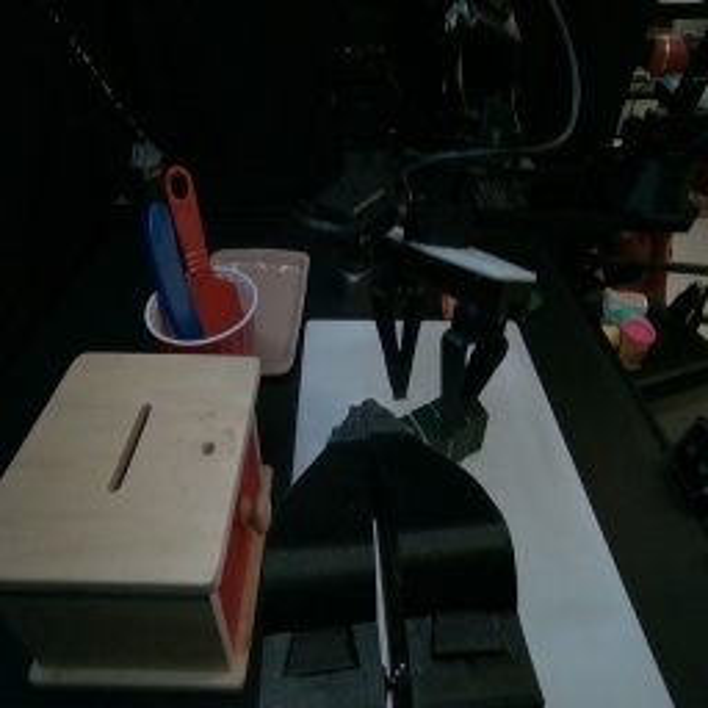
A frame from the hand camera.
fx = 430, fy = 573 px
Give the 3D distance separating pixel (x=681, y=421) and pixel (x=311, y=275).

roughly 61.1 cm

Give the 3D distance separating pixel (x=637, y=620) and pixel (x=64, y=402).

roughly 39.8 cm

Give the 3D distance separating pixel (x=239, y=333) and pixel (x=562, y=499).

roughly 28.1 cm

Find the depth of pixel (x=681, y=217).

roughly 65.2 cm

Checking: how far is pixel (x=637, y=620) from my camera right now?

roughly 28.4 cm

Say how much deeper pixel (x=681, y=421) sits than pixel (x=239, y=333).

roughly 33.8 cm

